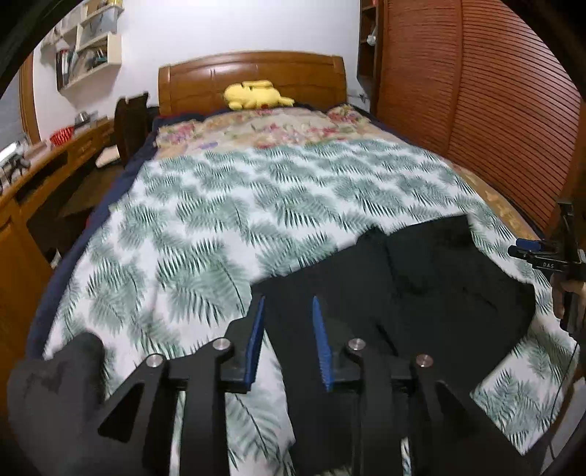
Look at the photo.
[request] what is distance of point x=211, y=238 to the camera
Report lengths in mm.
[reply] Approx. 425 millimetres
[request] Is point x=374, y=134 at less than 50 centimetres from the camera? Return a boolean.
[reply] False
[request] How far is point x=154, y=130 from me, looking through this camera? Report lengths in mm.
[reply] Approx. 1068 millimetres
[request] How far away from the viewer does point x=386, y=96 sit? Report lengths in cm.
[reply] Approx. 118.4 centimetres
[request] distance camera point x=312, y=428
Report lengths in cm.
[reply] Approx. 17.7 centimetres
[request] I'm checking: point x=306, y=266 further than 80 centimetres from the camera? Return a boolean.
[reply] False
